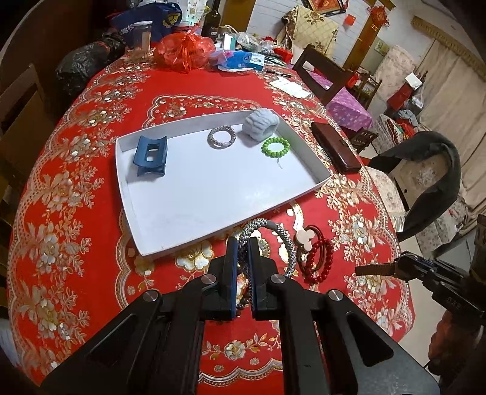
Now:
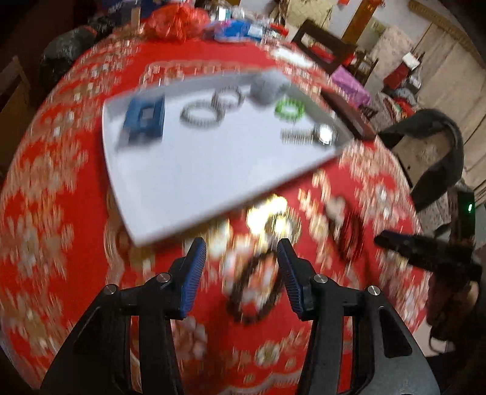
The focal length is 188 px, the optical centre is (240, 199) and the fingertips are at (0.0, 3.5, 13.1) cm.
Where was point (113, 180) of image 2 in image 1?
[124, 205]
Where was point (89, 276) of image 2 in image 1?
[102, 276]
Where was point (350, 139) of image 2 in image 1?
[331, 173]
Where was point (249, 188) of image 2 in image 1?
[232, 218]
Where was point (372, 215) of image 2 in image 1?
[344, 242]
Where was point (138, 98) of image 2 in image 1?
[145, 137]
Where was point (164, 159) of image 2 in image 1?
[166, 189]
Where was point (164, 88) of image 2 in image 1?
[167, 126]
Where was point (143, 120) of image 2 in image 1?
[149, 157]
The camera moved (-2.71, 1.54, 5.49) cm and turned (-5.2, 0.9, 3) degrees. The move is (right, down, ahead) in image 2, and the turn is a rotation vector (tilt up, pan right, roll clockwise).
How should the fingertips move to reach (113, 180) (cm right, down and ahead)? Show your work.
In image 1: (124, 205)
Lens distortion: too large to triangulate
Estimated depth ≈ 14.7 cm
Right of the camera ≈ -11.9 cm
Down from the camera ≈ -1.7 cm
From the fingertips = (right, down, depth) − fingertips = (-11.9, -1.7, 14.7) − (0.0, 3.5, 13.1) = (-11.9, -5.2, 1.6) cm
Between the fingers? no
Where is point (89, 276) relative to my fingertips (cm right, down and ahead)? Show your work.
In image 1: (102, 276)
Lens distortion: noticeable, but triangulation still works here
With the camera's turn undone = (102, 276) rotated by (5.2, -0.9, -3) degrees = (106, 264)
Parallax in x = 106 − 89 = 17 px
Pixels from centre = 106 − 240 = -134 px
Depth = (focal length × move right − pixels from centre × move ahead) / parallax = (188 × (-2.71) − (-134) × 5.49) / 17 = (-509.48 − (-735.66)) / 17 = 226.18 / 17 = 13.3 cm
Right of the camera ≈ -15.4 cm
Down from the camera ≈ 7.8 cm
From the fingertips = (right, down, depth) − fingertips = (-15.4, 7.8, 13.3) − (0.0, 3.5, 13.1) = (-15.4, 4.3, 0.2) cm
Between the fingers? no
